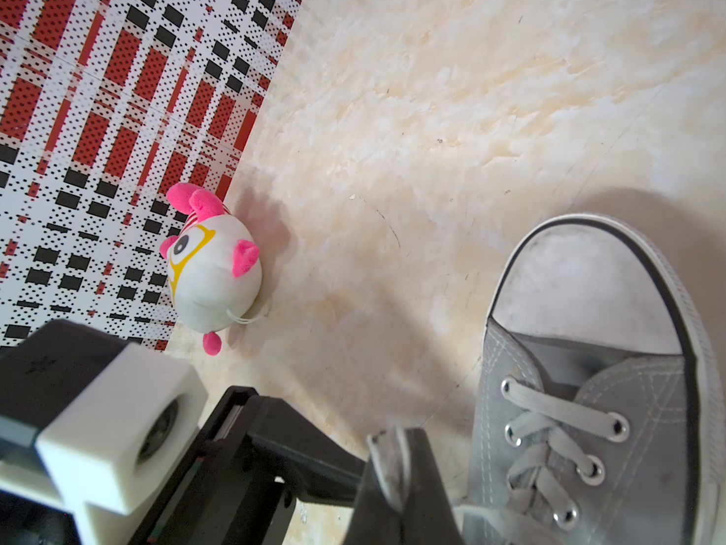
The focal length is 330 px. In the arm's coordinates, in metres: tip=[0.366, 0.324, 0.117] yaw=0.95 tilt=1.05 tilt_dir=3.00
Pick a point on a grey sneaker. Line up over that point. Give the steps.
Grey sneaker: pixel (599, 460)
Spot straight below the gripper: (493, 447)
Gap right in the picture: about 0.040 m
Gap up in the picture: about -0.002 m
Picture right, in the arm's axes = (cos(yaw), sin(yaw)) = (cos(0.95), sin(0.95)) = (0.582, 0.813)
Picture up, in the arm's axes = (-sin(yaw), cos(yaw)) = (-0.813, 0.582)
Move = gap right * picture right + gap up * picture up = 0.040 * (0.582, 0.813) + (-0.002) * (-0.813, 0.582) = (0.025, 0.031) m
Goal = tip + move = (0.366, 0.324) + (0.025, 0.031) = (0.391, 0.355) m
Distance to move = sqrt(0.025^2 + 0.031^2) = 0.040 m
Lined up already (within 0.02 m)? 0.040 >= 0.02, so no
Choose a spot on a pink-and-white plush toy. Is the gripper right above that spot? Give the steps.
Pink-and-white plush toy: pixel (214, 271)
Spot straight below the gripper: (493, 447)
Gap right in the picture: about -0.269 m
Gap up in the picture: about 0.139 m
Picture right, in the arm's axes = (cos(yaw), sin(yaw)) = (cos(0.95), sin(0.95)) = (0.582, 0.813)
Picture up, in the arm's axes = (-sin(yaw), cos(yaw)) = (-0.813, 0.582)
Move = gap right * picture right + gap up * picture up = -0.269 * (0.582, 0.813) + 0.139 * (-0.813, 0.582) = (-0.270, -0.138) m
Goal = tip + move = (0.366, 0.324) + (-0.270, -0.138) = (0.096, 0.186) m
Distance to move = sqrt((-0.270)^2 + (-0.138)^2) = 0.303 m
Lined up (within 0.02 m)? 0.303 >= 0.02, so no
